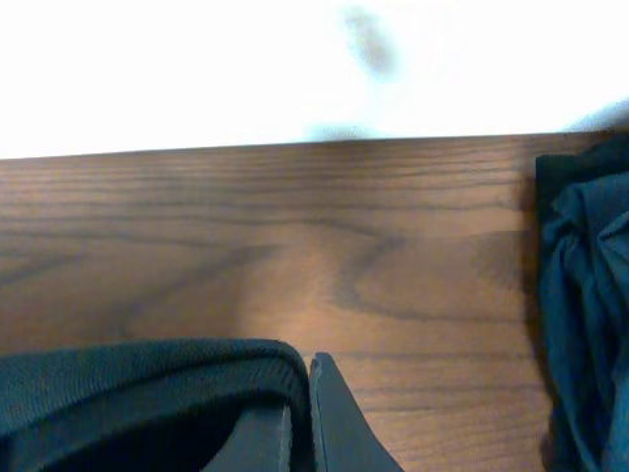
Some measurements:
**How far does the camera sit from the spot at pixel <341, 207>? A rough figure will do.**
That's 10 inches.

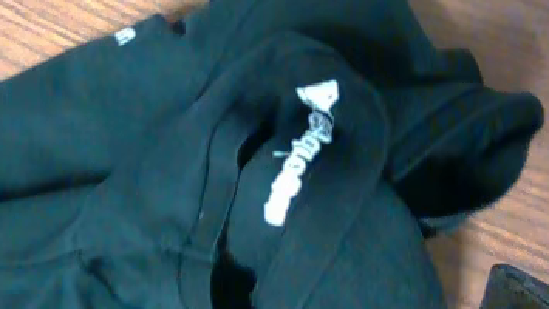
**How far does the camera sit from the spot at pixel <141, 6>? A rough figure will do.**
That's 10 inches.

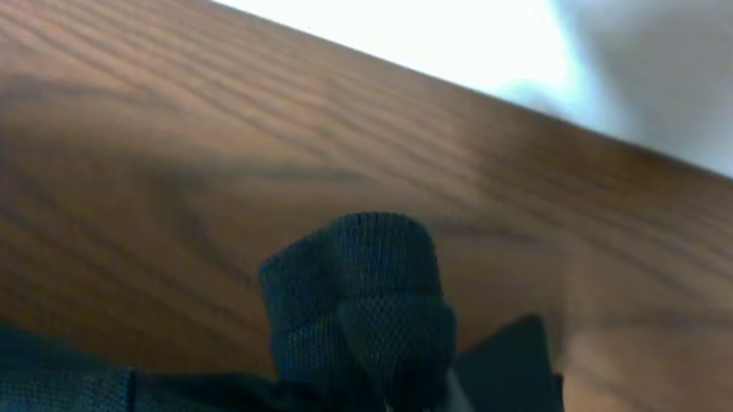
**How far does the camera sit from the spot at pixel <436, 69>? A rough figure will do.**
That's 10 inches.

